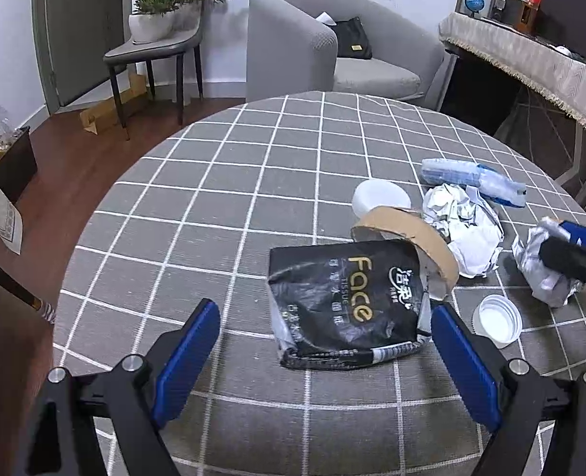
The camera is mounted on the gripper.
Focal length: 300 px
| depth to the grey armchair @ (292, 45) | 29 inches |
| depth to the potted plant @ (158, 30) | 38 inches |
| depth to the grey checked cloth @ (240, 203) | 8 inches |
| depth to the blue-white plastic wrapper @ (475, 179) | 6 inches |
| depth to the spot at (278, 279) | 5 inches |
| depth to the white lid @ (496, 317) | 5 inches |
